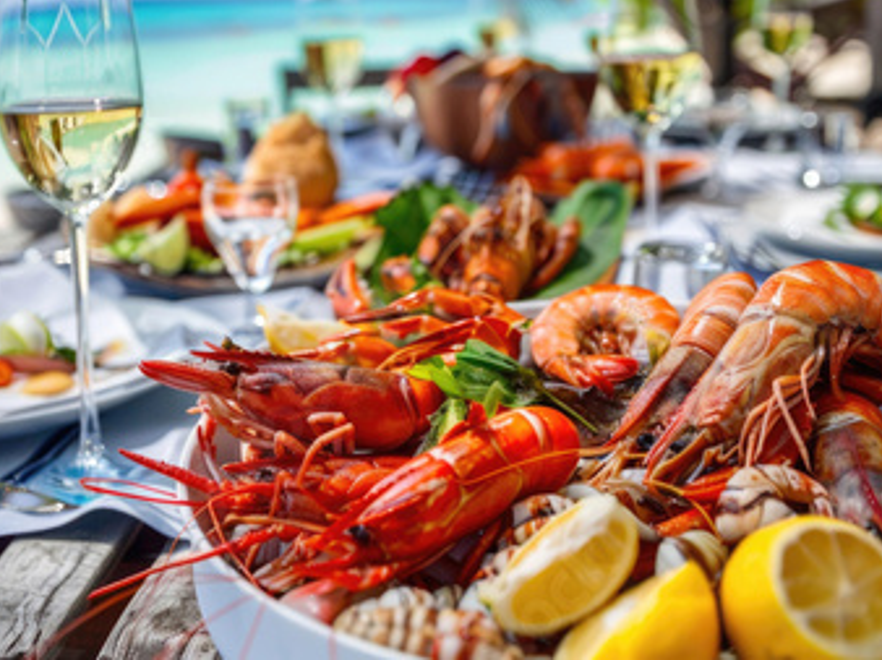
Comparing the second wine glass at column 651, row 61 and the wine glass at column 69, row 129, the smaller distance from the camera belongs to the wine glass.
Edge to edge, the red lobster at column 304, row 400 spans 0.037 meters.
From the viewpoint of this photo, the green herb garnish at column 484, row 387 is 0.632 meters away.
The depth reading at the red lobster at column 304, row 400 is 0.619 meters.
